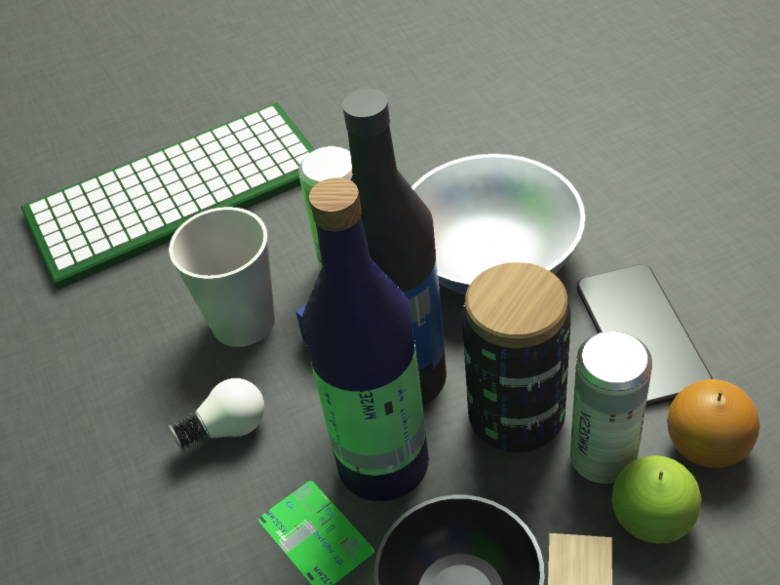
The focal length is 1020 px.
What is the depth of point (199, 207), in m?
1.048
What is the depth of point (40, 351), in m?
0.957
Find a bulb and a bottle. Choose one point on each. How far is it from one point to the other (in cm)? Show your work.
Bulb: at (222, 413), depth ≈ 84.0 cm
Bottle: at (363, 355), depth ≈ 67.8 cm
Difference across the image ≈ 13.3 cm
Depth difference = 84.0 - 67.8 = 16.2 cm
Total distance = √(difference across the image² + depth difference²) = √(13.3² + 16.2²) = 21.0 cm
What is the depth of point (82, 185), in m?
1.084
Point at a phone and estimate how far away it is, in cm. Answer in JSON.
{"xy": [649, 322], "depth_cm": 90.2}
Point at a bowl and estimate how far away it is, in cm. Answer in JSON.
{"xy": [499, 215], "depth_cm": 100.7}
